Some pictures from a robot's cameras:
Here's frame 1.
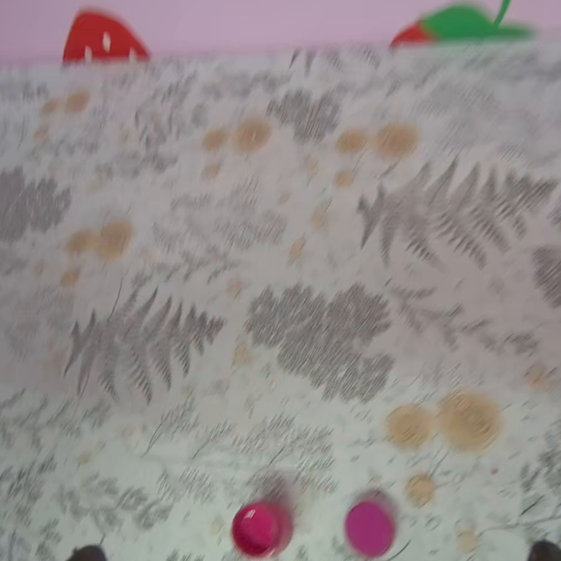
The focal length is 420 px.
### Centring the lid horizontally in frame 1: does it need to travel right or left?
left

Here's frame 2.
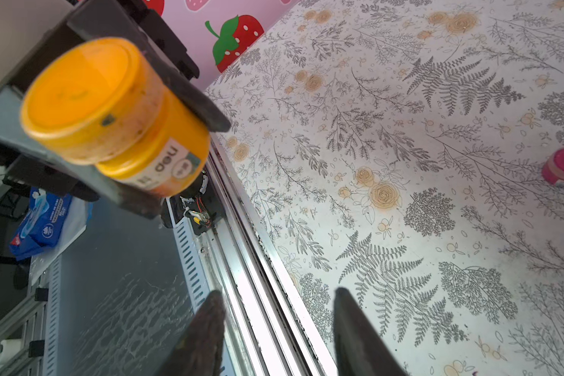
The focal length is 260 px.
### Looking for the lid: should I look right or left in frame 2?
left

